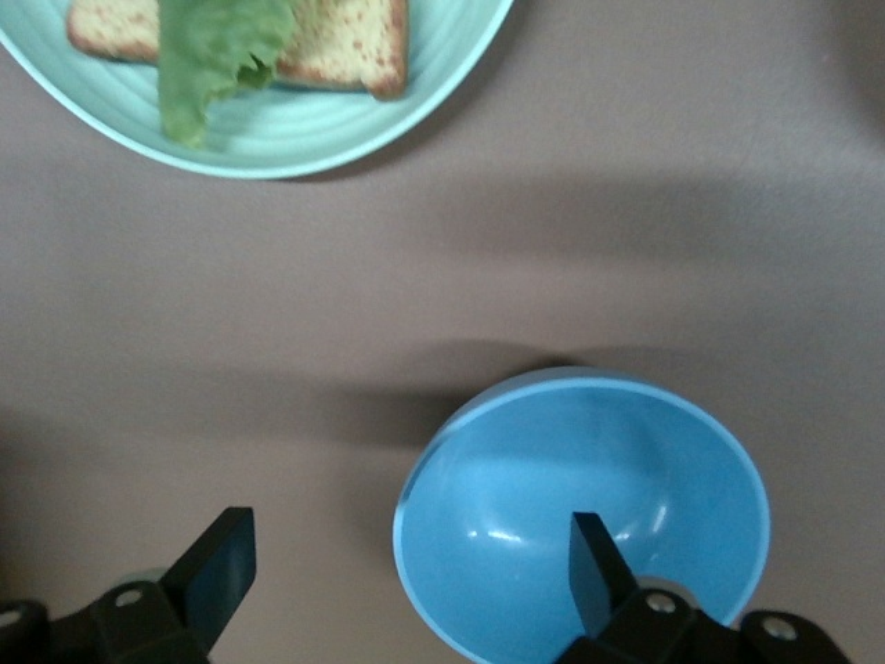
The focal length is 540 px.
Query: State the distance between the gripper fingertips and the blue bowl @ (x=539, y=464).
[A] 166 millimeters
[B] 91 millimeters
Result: B
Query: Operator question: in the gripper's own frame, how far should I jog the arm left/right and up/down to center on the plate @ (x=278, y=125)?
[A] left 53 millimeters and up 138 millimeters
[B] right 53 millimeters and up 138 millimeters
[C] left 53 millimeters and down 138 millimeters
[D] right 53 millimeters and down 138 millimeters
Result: A
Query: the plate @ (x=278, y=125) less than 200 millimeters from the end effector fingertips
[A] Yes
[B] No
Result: A
